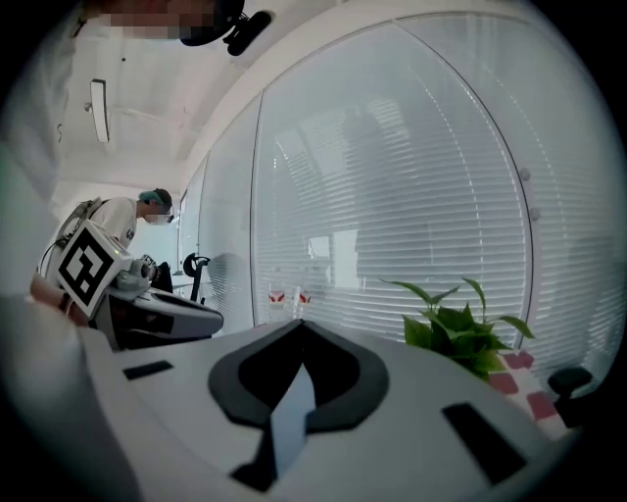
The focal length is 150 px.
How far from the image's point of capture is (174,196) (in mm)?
2473

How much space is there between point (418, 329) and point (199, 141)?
10.950 ft

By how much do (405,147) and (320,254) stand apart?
0.46 metres

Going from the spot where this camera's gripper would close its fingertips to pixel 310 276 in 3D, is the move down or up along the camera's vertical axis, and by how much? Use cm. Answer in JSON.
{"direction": "down", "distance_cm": 4.9}

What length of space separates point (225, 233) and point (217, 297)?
21.91 inches

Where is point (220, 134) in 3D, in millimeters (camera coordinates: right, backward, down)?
(-946, -1233, -1261)

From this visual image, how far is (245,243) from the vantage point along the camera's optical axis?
801 millimetres

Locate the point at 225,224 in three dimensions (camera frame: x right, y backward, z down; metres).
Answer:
(-0.586, -0.974, -0.187)

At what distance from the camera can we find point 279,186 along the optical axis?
66.0 cm

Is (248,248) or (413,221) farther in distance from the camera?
(248,248)

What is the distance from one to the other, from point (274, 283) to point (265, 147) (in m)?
0.77

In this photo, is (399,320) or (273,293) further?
(273,293)

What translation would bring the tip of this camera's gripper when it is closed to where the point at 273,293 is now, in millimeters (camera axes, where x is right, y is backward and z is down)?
(-108, -382, 96)

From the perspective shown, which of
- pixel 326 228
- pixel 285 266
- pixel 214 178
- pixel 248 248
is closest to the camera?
pixel 326 228

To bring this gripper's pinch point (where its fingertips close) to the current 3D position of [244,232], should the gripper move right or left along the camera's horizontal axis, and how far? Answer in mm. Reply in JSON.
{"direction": "left", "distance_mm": 356}

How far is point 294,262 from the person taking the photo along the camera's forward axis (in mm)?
603

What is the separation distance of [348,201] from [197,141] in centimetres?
322.5

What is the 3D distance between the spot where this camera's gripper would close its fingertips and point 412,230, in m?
0.41

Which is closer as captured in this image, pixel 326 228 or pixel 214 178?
pixel 326 228

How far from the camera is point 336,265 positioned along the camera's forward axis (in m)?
0.49

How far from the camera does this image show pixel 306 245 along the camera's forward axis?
1.872ft

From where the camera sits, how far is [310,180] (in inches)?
22.04

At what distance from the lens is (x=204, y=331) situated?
0.13m

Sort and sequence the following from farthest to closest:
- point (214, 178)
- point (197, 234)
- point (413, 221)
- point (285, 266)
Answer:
point (197, 234), point (214, 178), point (285, 266), point (413, 221)

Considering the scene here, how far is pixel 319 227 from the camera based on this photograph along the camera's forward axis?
536 mm

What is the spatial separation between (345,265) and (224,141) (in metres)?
1.59

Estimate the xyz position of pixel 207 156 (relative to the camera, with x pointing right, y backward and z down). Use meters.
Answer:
(-1.265, -1.468, -1.184)
